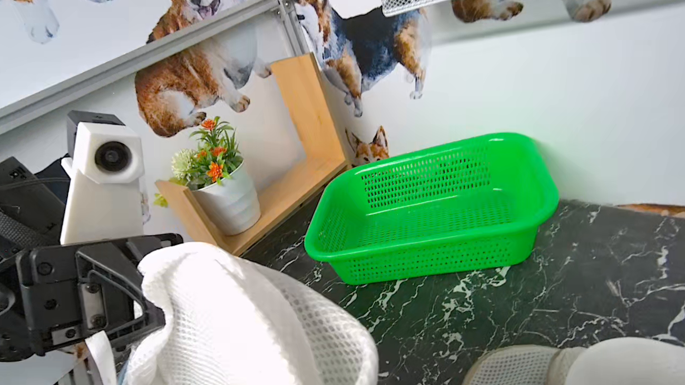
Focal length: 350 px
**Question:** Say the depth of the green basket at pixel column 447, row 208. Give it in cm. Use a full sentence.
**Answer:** The range from the camera to the green basket at pixel column 447, row 208 is 68.8 cm.

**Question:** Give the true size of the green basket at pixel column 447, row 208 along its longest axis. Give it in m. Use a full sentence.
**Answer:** At full length, the green basket at pixel column 447, row 208 measures close to 0.380 m.

